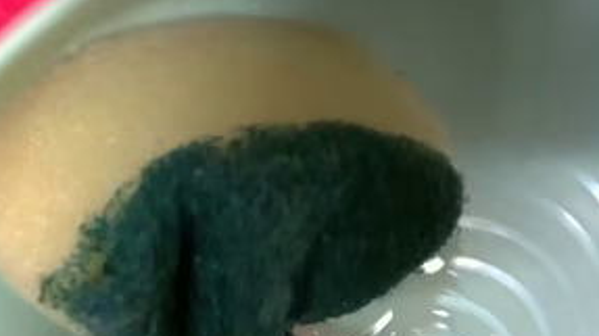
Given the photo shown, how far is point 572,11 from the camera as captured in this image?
3.93 inches

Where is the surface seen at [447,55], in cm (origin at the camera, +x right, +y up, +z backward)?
(2.0, 1.6, -9.6)

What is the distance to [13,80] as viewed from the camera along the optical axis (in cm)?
7.7

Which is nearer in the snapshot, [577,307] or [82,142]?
[82,142]

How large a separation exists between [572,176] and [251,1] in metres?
0.059

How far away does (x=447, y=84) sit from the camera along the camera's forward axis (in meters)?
0.098

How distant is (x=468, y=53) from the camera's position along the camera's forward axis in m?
0.097

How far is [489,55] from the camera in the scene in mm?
98

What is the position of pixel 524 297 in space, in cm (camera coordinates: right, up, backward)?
(3.6, -2.1, -11.6)

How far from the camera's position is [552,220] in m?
0.112

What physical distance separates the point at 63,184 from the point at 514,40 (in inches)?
2.56

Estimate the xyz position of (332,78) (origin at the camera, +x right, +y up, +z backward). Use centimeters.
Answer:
(0.4, 1.1, -8.6)

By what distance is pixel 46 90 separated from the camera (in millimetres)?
77

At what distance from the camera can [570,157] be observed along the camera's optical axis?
10.9cm

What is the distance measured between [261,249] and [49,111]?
0.029m

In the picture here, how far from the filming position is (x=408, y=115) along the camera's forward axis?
9.6 cm

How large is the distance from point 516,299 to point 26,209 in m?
0.078

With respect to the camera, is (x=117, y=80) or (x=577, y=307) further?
(x=577, y=307)

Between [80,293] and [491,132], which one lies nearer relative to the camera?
[80,293]
